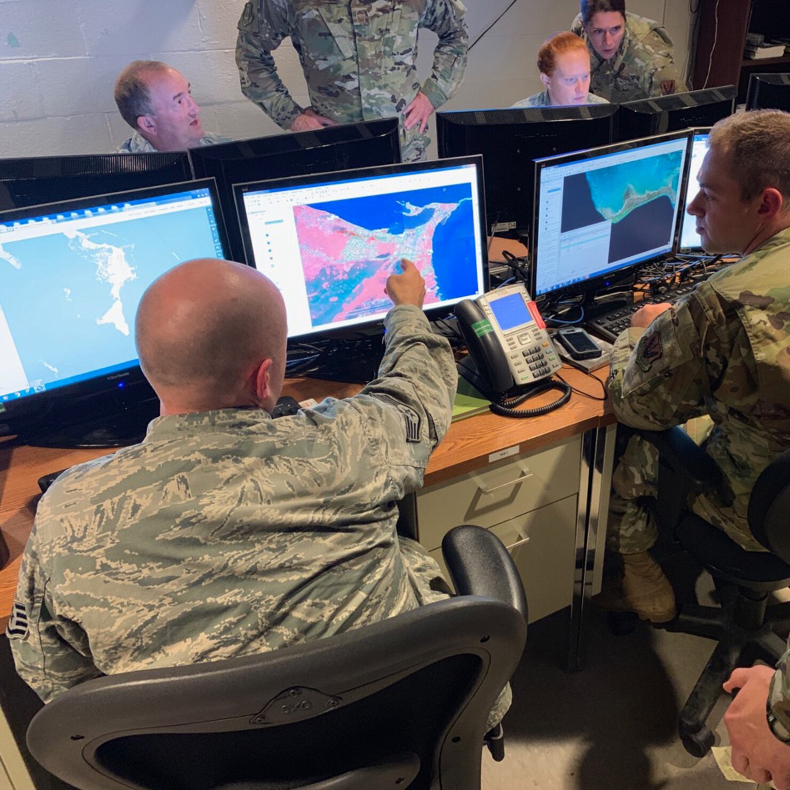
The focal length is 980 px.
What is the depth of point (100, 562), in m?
1.29
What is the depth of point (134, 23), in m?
3.35
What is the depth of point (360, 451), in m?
1.47
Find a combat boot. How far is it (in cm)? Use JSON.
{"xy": [638, 589], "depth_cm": 239.5}
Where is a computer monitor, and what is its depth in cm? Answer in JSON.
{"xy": [366, 240], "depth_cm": 200.4}
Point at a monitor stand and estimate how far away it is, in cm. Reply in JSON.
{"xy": [95, 428], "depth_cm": 191.2}
